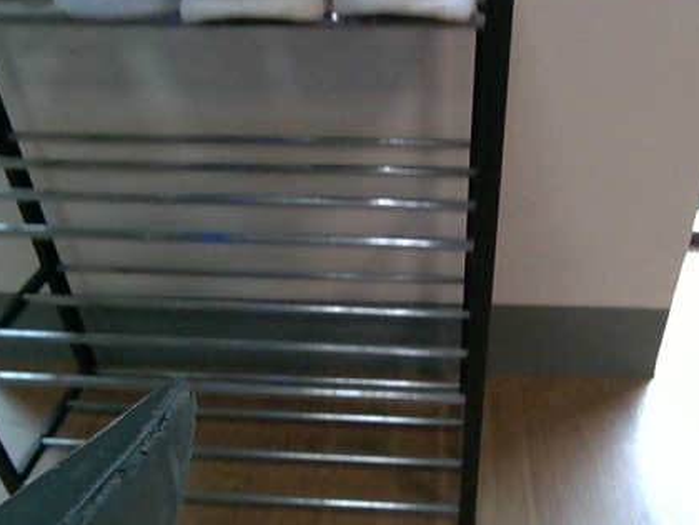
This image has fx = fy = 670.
1. Estimate the camera's range to pixel x=653, y=249. Answer in inches.
28.6 inches.
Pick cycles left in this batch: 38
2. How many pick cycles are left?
There are 38 pick cycles left.
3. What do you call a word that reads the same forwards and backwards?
A palindrome
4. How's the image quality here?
Soft and grainy, blown out at right
5. Which is nearest the camera out of the shoe rack at x=483, y=179 and pixel x=49, y=277?
The shoe rack at x=483, y=179.
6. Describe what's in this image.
A black-framed rack with shiny metal bars stands against a pale wall on a wooden floor, with some whitish items on its top level and part of a dark gripper at the lower left.
7. Is pixel x=122, y=464 more remote from the camera than pixel x=490, y=215? Write 1 for yes and 0 for no.
0
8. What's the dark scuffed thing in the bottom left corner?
Probably part of the gripper
